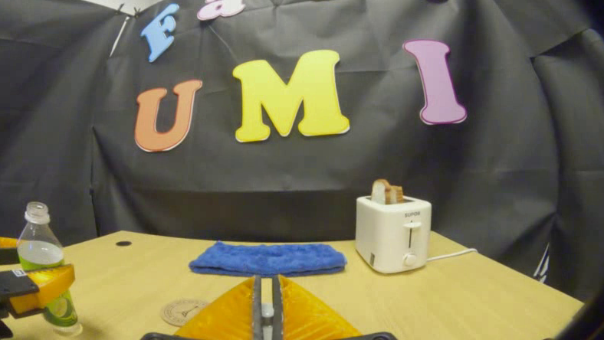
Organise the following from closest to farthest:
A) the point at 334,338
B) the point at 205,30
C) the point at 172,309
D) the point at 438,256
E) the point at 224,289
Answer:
the point at 334,338 < the point at 172,309 < the point at 224,289 < the point at 438,256 < the point at 205,30

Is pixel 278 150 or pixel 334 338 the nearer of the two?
pixel 334 338

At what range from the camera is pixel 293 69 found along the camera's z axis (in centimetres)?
70.7

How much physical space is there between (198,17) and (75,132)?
78.9 centimetres

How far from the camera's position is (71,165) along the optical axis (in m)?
0.676

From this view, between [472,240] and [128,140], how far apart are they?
1259 millimetres

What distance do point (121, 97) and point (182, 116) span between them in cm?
40.5

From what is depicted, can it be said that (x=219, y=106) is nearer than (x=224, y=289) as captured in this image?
No

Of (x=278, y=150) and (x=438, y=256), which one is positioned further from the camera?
(x=278, y=150)

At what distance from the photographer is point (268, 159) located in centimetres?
70.0

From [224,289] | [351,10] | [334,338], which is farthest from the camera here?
[351,10]

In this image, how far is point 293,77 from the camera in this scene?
27.77 inches

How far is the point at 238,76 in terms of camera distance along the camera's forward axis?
74.2cm

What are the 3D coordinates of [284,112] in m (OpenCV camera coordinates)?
(-0.048, -0.190, 0.703)

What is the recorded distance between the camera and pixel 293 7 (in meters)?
0.729

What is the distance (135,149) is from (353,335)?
38.90 inches

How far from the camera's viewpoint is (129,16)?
2.950 ft

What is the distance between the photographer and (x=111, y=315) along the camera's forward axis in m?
0.230

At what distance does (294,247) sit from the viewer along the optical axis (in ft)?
1.892

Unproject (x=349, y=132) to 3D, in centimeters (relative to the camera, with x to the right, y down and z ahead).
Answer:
(13.3, -11.5, 66.2)

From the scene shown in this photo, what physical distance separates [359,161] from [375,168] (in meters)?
0.050

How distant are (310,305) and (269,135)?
639 mm

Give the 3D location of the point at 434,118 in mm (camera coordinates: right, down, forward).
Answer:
(365, -156, 589)
